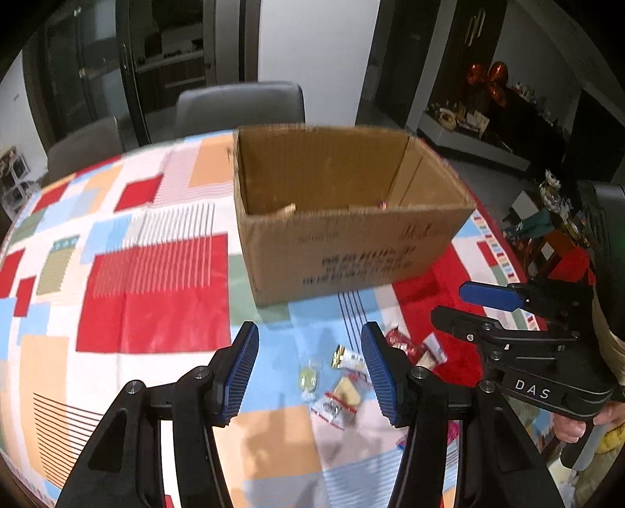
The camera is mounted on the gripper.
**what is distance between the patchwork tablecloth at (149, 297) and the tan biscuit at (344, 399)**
Just about 27.5 cm.

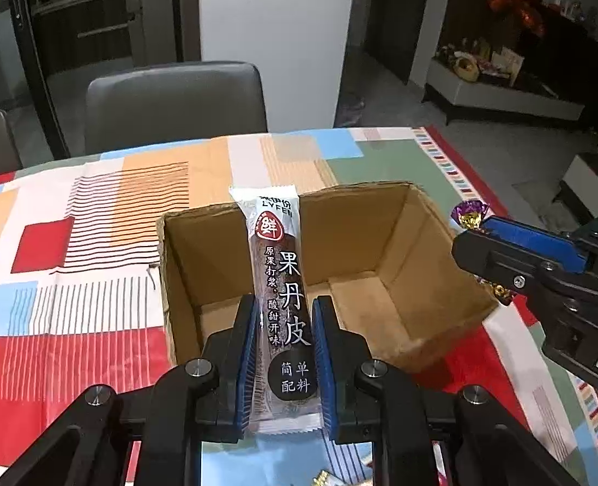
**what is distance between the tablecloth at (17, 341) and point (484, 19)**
Just about 297.9 cm.

